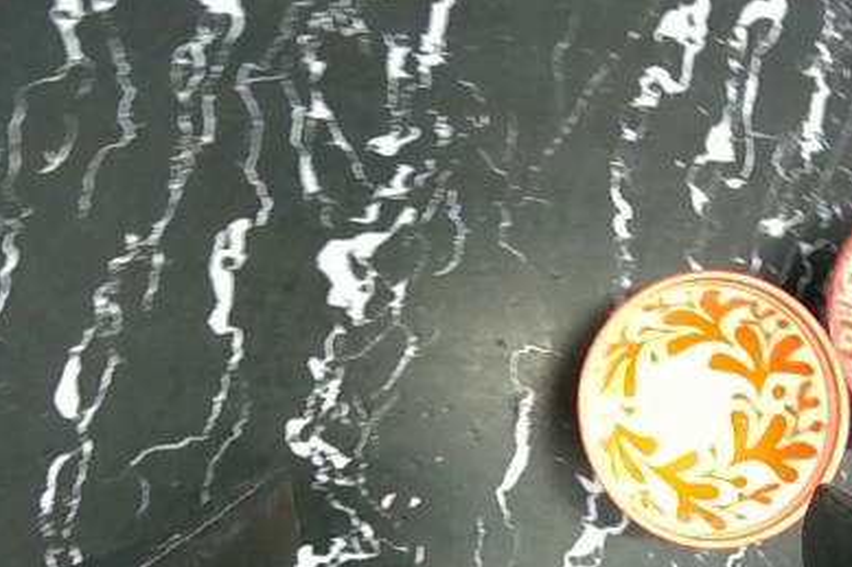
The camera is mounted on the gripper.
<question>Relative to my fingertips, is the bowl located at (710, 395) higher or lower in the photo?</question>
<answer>Higher.</answer>
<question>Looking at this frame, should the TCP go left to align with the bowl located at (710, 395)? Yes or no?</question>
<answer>No.</answer>
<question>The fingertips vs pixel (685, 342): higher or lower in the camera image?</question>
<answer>Lower.</answer>
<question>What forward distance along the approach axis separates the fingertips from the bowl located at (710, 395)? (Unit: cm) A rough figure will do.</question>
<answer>17</answer>
